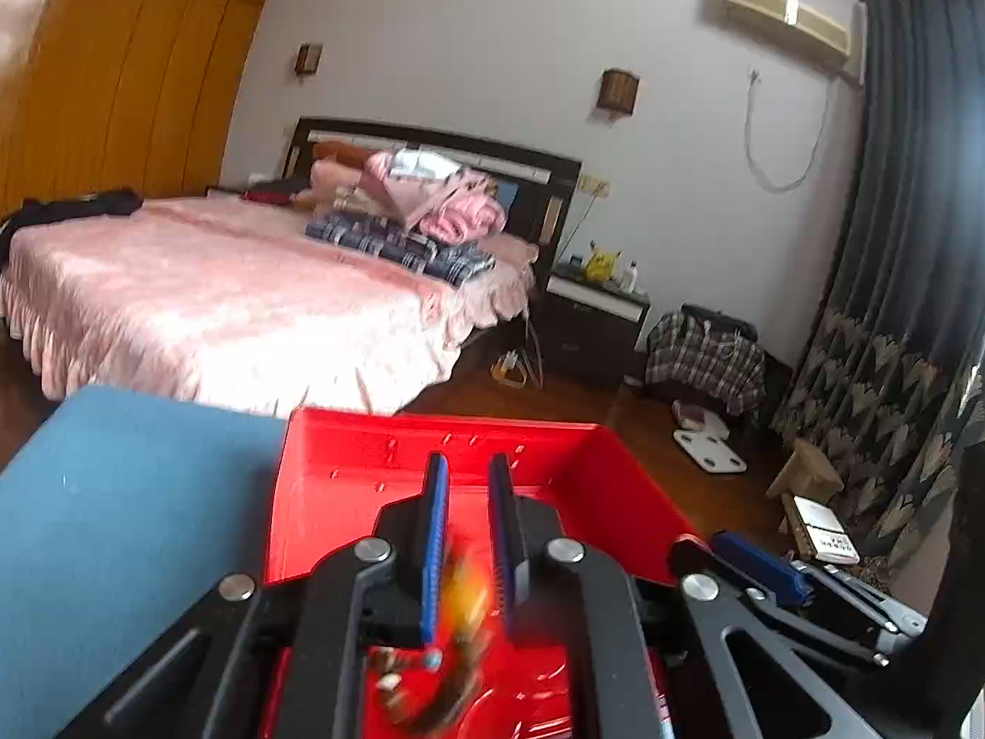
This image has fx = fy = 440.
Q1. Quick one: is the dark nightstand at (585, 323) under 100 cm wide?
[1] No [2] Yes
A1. [2]

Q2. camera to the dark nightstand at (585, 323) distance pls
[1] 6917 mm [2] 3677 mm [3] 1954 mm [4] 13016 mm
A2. [3]

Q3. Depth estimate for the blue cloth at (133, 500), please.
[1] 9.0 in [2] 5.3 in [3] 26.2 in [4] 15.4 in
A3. [1]

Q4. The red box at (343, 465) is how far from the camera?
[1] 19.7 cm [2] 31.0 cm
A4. [2]

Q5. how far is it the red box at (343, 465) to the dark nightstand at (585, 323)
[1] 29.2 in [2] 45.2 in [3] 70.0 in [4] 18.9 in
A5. [3]

